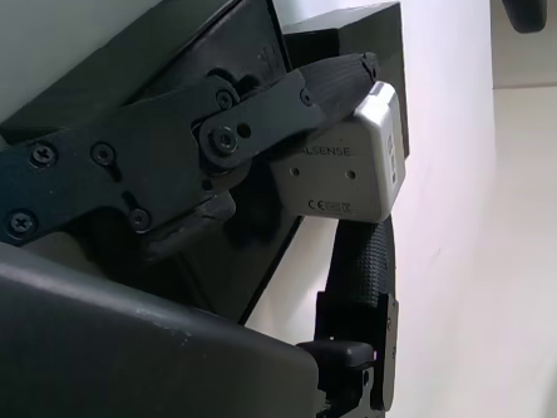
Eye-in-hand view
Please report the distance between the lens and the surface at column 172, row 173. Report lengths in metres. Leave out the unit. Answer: 0.090
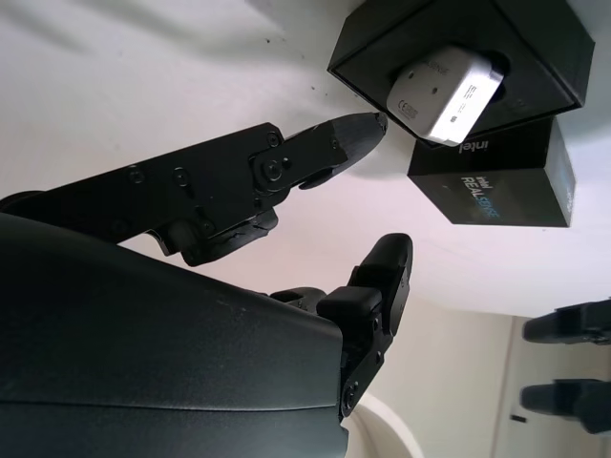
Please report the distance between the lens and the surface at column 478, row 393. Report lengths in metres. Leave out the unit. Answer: 1.197
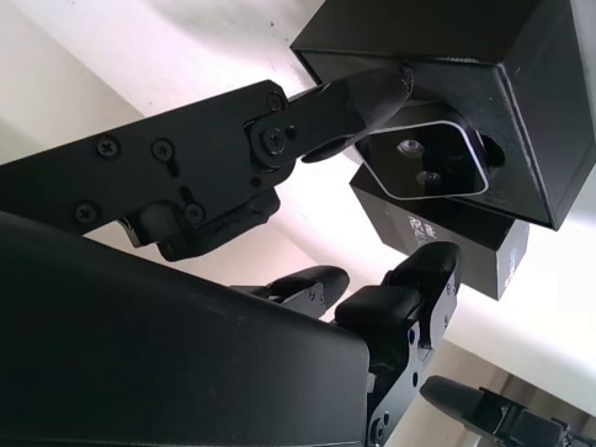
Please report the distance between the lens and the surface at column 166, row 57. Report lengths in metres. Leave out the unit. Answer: 0.423
